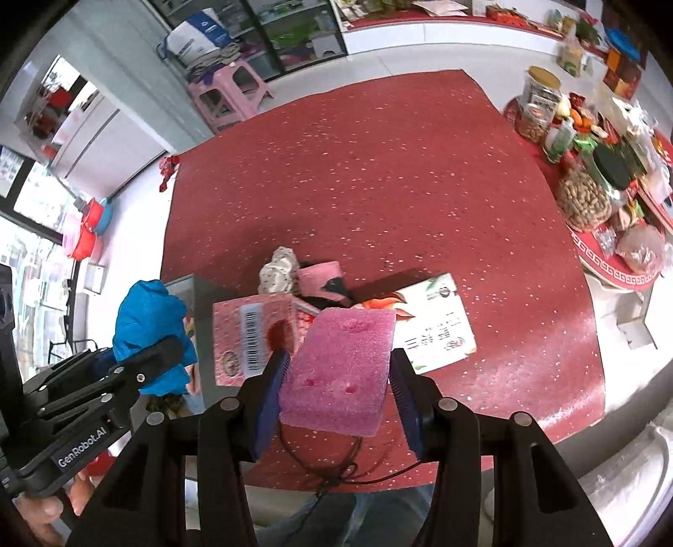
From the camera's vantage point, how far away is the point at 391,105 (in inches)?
16.11

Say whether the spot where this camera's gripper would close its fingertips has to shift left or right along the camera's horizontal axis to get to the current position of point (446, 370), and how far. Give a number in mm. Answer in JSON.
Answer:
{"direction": "right", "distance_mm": 131}

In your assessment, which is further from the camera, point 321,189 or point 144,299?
point 321,189

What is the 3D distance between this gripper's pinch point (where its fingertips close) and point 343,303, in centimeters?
18.5

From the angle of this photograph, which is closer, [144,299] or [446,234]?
[144,299]

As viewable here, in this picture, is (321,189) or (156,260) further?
(156,260)

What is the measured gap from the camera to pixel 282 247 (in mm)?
352

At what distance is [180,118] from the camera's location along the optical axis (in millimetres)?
957

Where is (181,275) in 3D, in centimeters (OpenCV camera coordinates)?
(-30.2, -2.3, 42.9)

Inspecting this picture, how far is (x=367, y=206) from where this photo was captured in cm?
36.8

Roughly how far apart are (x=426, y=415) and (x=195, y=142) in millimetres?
1560

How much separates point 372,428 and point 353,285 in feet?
0.861

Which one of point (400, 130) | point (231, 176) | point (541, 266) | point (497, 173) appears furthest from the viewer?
point (231, 176)

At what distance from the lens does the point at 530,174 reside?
1.031 feet

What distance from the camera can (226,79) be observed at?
0.945 meters

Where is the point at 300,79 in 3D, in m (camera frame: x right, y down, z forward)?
(-0.263, -1.402, 1.320)

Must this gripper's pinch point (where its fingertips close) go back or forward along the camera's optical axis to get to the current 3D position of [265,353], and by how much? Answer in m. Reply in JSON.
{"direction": "forward", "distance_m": 0.064}

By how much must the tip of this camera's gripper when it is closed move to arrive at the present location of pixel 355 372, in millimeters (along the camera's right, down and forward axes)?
(5, -2, -28)

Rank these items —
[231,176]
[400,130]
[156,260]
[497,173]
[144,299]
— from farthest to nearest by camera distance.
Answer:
[156,260] > [231,176] > [400,130] > [497,173] > [144,299]

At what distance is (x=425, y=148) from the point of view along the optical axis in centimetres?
37.0

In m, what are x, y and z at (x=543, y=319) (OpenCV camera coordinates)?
(0.276, 0.043, 0.269)

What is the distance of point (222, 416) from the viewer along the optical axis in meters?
0.067

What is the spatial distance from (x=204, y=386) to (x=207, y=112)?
167.1 cm

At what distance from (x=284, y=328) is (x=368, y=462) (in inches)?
8.98

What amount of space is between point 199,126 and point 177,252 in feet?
3.965

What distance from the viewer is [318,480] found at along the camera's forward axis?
0.289m

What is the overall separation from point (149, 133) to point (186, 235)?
1.045 m
